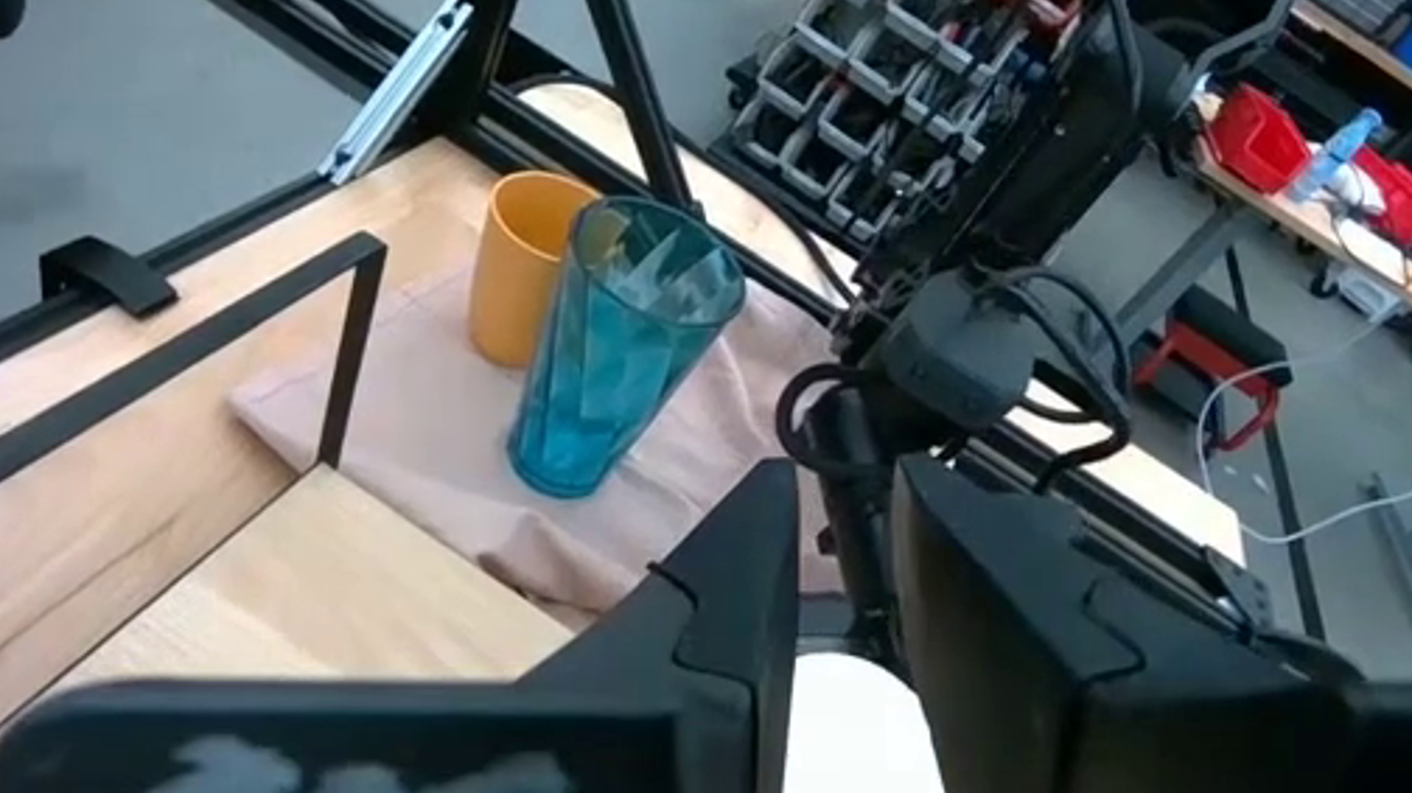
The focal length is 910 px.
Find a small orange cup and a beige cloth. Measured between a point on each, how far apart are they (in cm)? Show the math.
Small orange cup: pixel (536, 203), depth: about 52.6 cm
Beige cloth: pixel (567, 547), depth: about 42.8 cm
Difference across the image: about 18.1 cm
Depth difference = 52.6 - 42.8 = 9.8 cm
Distance = sqrt(difference across the image^2 + depth difference^2) = sqrt(18.1^2 + 9.8^2) = 20.6 cm
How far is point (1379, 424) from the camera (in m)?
3.211
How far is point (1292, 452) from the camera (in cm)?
278.4
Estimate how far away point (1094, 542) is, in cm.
66.5
